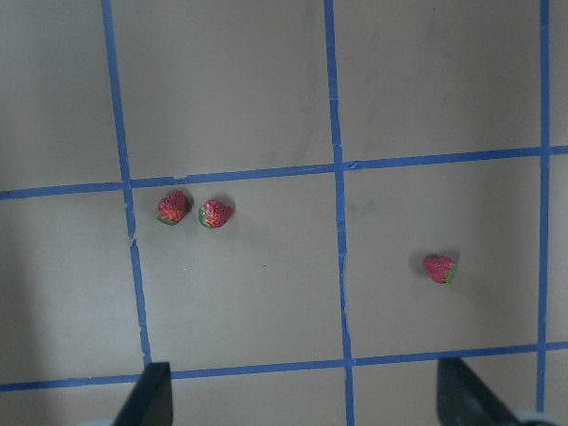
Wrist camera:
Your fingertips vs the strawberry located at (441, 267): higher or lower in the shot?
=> lower
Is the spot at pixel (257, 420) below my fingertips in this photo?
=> yes
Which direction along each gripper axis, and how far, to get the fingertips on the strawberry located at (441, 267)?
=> right by 17.8 centimetres, down by 3.7 centimetres, forward by 32.8 centimetres
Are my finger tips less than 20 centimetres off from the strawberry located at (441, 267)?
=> no
